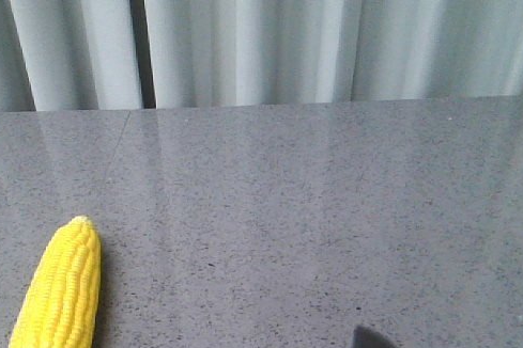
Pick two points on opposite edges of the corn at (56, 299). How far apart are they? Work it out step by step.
True span ≈ 4.9 cm
Opposite edges: (26, 293), (97, 307)
Apparent span = √((97 - 26)² + (307 - 293)²) = 72 px
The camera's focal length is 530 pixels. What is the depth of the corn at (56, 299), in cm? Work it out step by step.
Distance = focal length × true span / apparent span = 530 × 4.9 / 72 = 36.1 cm
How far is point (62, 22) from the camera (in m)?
0.710
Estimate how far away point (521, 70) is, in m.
0.723
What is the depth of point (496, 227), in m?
0.475
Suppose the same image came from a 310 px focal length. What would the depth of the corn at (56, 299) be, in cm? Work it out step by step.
Distance = focal length × true span / apparent span = 310 × 4.9 / 72 = 21.1 cm
